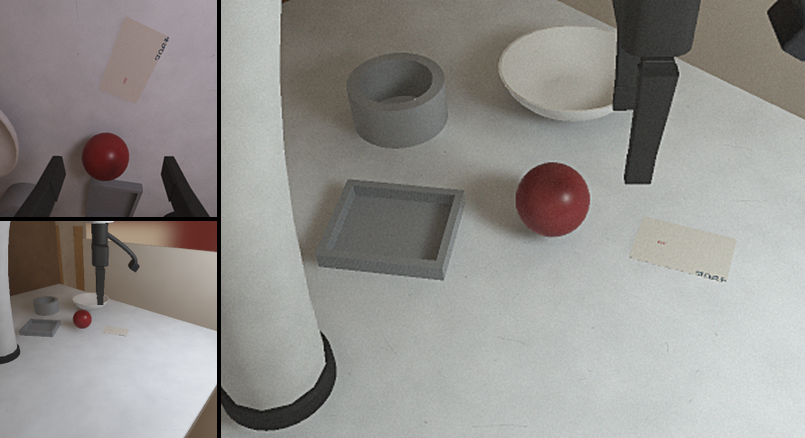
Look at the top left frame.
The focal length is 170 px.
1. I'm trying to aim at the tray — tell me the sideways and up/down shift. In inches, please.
You'd go 0.1 inches left and 8.2 inches down.
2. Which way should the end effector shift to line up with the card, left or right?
Right.
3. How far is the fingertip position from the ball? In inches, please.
2.6 inches from the fingertips.
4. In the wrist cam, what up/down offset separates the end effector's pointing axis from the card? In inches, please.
Estimate: 2.4 inches up.
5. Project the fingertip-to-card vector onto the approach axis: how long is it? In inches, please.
I'd say 4.3 inches.
